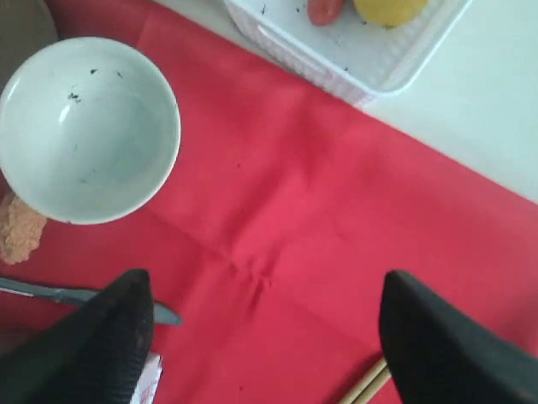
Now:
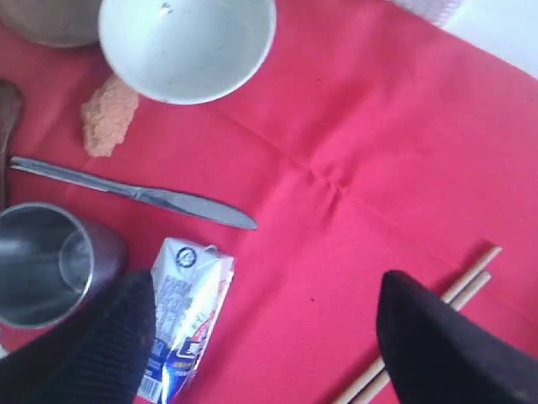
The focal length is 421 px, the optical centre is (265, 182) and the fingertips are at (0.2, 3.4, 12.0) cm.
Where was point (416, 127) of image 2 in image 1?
[338, 212]
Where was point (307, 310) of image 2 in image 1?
[237, 398]
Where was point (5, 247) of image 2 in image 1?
out of view
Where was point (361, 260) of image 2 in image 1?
[287, 348]
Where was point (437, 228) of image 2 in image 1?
[358, 312]
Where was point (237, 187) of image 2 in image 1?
[160, 282]
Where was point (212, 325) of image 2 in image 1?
out of view
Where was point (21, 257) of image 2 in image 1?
out of view
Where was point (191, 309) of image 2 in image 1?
out of view
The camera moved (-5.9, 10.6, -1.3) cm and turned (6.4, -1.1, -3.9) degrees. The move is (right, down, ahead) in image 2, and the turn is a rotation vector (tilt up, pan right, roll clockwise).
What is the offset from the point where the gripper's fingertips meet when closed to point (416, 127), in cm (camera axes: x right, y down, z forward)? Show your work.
Match in image 1: (338, 212)
Lens distortion: small
With the camera's turn undone = (338, 212) rotated by (-6.4, 1.1, 3.9) degrees = (344, 265)
Disparity in y = 265 − 127 = 138 px
Pixels from centre = 265 − 182 = 83 px
Depth = (focal length × move down − pixels from centre × move ahead) / disparity = (421 × 10.6 − 83 × (-1.3)) / 138 = (4462.6 − (-107.9)) / 138 = 4570.5 / 138 = 33.1 cm
Right of the camera = (x − centre x) × depth / focal length = (416 − 265) × 33.1 / 421 = 11.9 cm
Down from the camera = (y − centre y) × depth / focal length = (127 − 182) × 33.1 / 421 = -4.3 cm
From the fingertips = (right, down, depth) − fingertips = (11.9, -4.3, 33.1) − (0.2, 3.4, 12.0) = (11.7, -7.7, 21.1) cm
Between the fingers? no
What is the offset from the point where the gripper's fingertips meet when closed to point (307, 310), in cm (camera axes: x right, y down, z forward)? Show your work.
Match in image 1: (237, 398)
Lens distortion: small
With the camera's turn undone = (237, 398) rotated by (-6.4, 1.1, 3.9) degrees = (226, 459)
Disparity in y = 459 − 310 = 149 px
Pixels from centre = 459 − 182 = 277 px
Depth = (focal length × move down − pixels from centre × move ahead) / disparity = (421 × 10.6 − 277 × (-1.3)) / 149 = (4462.6 − (-360.1)) / 149 = 4822.7 / 149 = 32.4 cm
Right of the camera = (x − centre x) × depth / focal length = (307 − 265) × 32.4 / 421 = 3.2 cm
Down from the camera = (y − centre y) × depth / focal length = (310 − 182) × 32.4 / 421 = 9.9 cm
From the fingertips = (right, down, depth) − fingertips = (3.2, 9.9, 32.4) − (0.2, 3.4, 12.0) = (3.0, 6.5, 20.4) cm
Between the fingers? no
